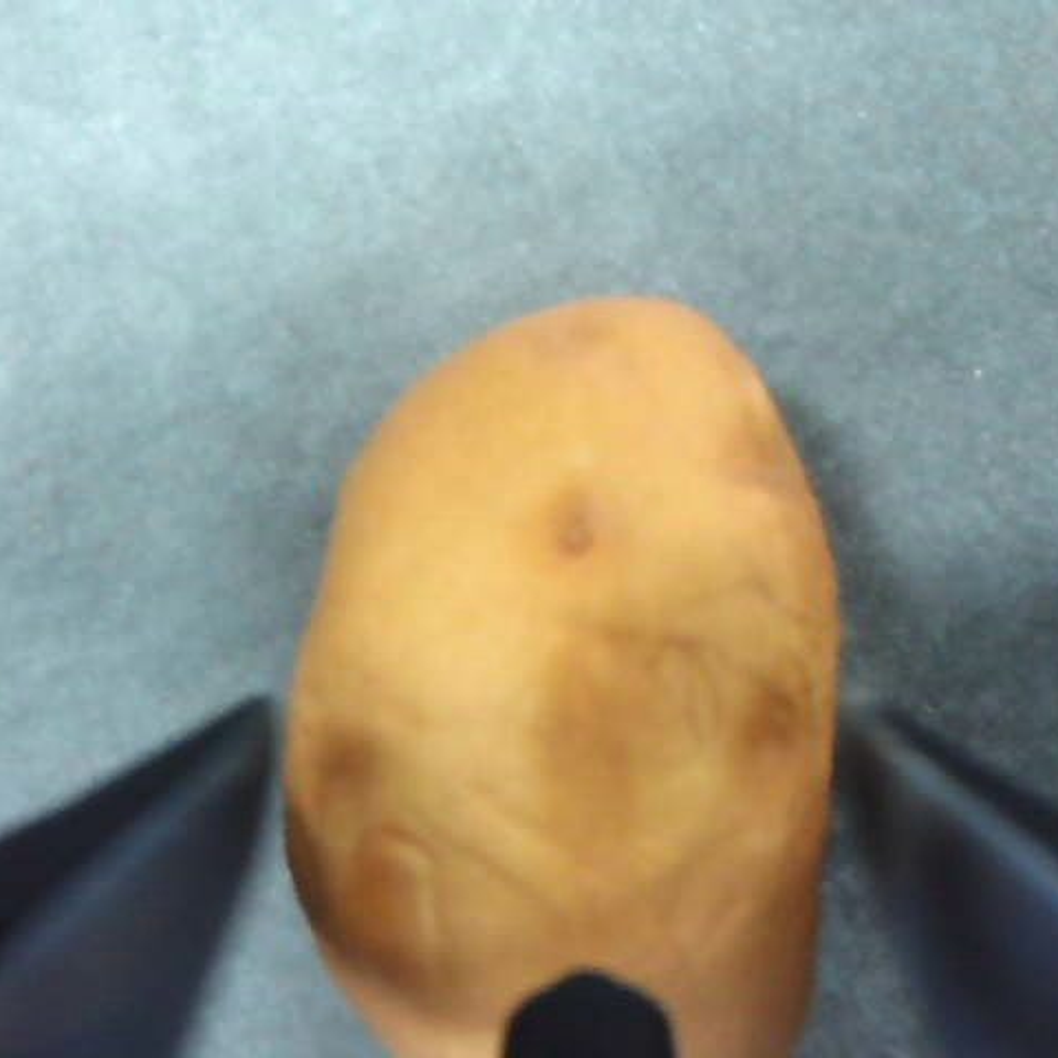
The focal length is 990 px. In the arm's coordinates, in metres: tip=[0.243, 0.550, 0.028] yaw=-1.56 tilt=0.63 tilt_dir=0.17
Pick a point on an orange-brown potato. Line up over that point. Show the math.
Orange-brown potato: at (558, 660)
Spot straight below the gripper: (574, 717)
Gap right in the image ≈ 0.003 m
Gap up in the image ≈ 0.002 m
Image right, in the arm's axes = (cos(yaw), sin(yaw)) = (cos(-1.56), sin(-1.56)) = (0.011, -1.000)
Image up, in the arm's axes = (-sin(yaw), cos(yaw)) = (1.000, 0.011)
Move = gap right × image right + gap up × image up = 0.003 × (0.011, -1.000) + 0.002 × (1.000, 0.011) = (0.002, -0.003) m
New position = tip + move = (0.243, 0.550) + (0.002, -0.003) = (0.245, 0.547) m
Length of the move = √(0.002² + (-0.003)²) = 0.004 m
Lined up before moving (within 0.02 m)? 0.004 < 0.02, so yes
